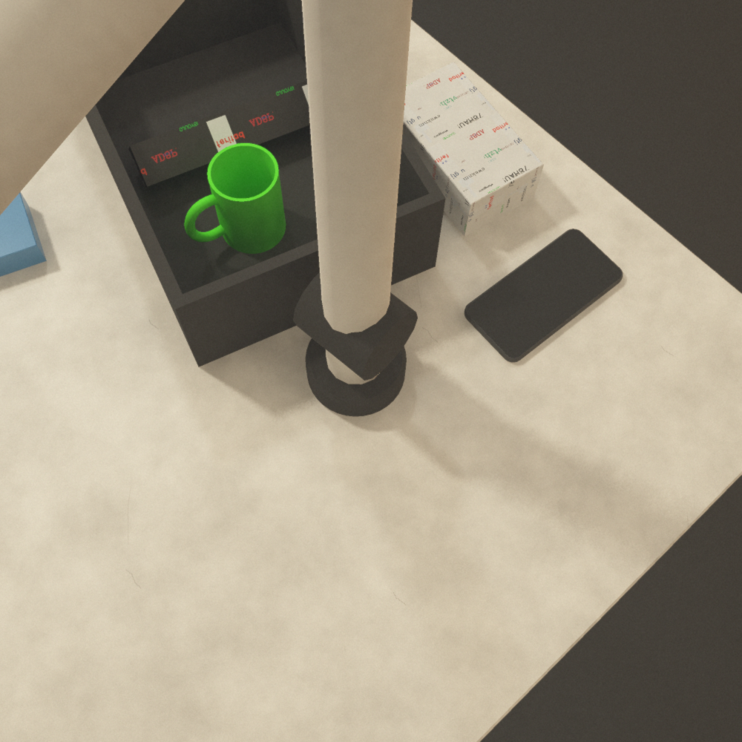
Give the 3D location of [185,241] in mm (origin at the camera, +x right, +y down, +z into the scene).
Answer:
(-191, -134, 923)

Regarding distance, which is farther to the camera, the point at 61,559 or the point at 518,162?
the point at 518,162

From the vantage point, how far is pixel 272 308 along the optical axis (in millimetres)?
836

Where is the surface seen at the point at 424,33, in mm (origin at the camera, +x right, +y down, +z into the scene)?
(62, -394, 1045)

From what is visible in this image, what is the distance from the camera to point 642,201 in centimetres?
206.8

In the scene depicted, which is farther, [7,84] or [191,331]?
[191,331]

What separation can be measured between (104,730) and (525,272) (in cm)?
57.1

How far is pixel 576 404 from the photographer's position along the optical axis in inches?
33.75

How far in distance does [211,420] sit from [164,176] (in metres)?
0.263

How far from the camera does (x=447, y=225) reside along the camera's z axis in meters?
0.938

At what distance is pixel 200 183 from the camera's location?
3.124 ft

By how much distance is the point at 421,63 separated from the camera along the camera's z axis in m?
1.027

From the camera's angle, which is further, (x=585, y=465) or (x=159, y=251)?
(x=585, y=465)

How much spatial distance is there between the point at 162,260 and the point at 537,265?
37.4cm

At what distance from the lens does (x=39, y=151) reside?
29.9 centimetres

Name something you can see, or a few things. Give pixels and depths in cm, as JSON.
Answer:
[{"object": "box", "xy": [221, 133], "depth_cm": 92.5}, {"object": "phone", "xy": [542, 294], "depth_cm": 89.6}]

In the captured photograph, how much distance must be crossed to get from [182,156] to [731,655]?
4.463 feet

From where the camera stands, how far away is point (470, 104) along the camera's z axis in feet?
3.048
